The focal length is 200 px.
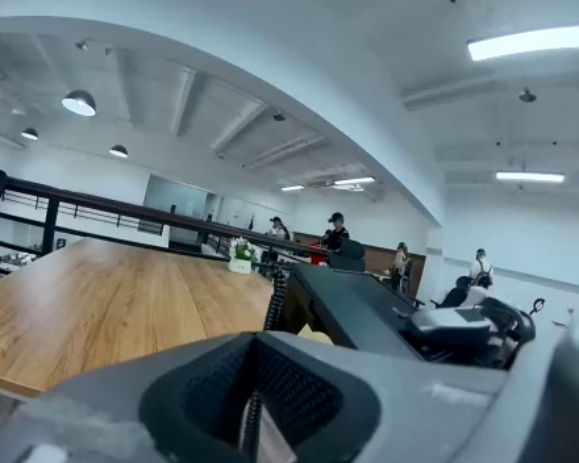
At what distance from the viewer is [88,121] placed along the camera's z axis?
12.027 ft

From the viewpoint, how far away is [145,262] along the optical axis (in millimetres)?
765

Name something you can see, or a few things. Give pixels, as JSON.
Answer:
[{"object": "cord", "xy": [253, 418]}]

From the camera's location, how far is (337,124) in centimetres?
201.8

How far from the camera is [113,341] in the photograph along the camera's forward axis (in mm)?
262

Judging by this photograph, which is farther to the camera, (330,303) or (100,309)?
(100,309)

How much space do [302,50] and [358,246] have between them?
2172 mm

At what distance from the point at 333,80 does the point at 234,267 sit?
2334mm

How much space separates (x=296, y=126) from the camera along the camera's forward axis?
169.07 inches

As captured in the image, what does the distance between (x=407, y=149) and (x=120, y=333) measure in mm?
4100

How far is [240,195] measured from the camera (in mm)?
6599

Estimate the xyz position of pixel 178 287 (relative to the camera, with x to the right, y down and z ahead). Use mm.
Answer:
(-401, 211, 639)

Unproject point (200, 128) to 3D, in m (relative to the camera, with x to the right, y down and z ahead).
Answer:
(-2.475, -3.060, 4.995)

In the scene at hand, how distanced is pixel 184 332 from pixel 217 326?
0.322 feet

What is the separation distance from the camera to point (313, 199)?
23.624 feet

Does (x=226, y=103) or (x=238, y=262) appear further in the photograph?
(x=226, y=103)

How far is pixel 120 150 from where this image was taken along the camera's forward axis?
164.88 inches

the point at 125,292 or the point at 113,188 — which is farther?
the point at 113,188
